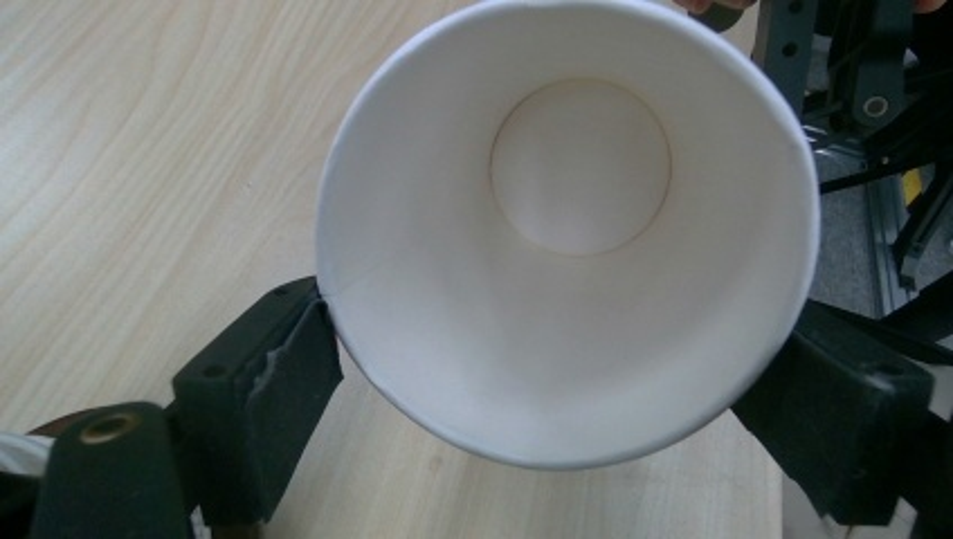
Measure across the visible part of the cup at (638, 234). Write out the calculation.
Real size ≈ 7.4 cm
Edges: (318, 234), (817, 234)
Size in the image = 817 - 318 = 499 px
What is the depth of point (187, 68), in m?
0.267
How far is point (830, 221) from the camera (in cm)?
110.6
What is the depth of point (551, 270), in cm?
11.6
